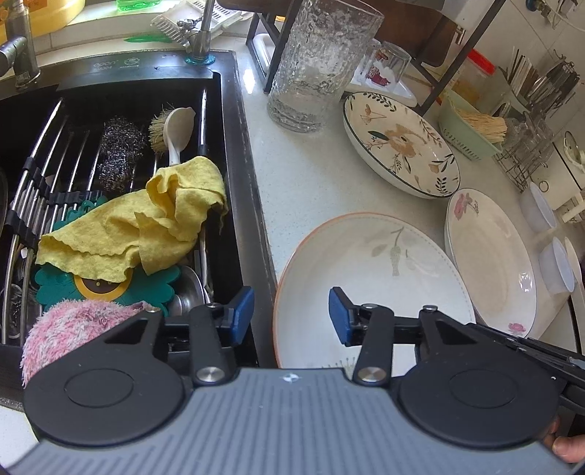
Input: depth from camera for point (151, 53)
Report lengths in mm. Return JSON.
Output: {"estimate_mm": 310}
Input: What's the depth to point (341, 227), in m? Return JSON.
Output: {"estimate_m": 0.205}
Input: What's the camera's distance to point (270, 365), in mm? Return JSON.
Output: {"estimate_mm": 171}
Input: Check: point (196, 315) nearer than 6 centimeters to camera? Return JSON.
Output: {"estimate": false}
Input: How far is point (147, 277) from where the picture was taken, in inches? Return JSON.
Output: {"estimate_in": 9.4}
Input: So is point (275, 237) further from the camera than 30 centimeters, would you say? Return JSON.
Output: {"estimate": false}
